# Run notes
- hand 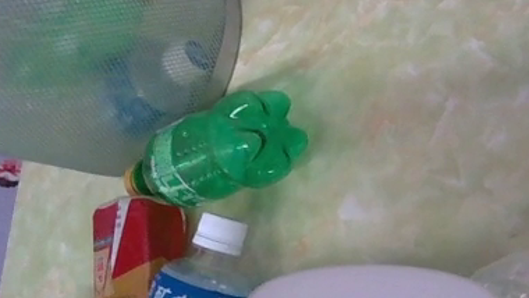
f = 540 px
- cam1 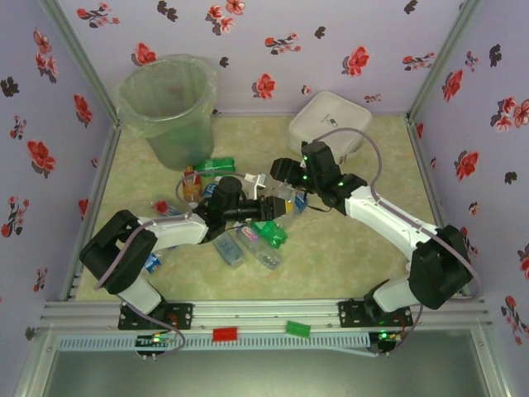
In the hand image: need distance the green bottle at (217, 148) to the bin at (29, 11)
5 in
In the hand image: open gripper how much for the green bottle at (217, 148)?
2 in
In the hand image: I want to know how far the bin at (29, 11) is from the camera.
12 in
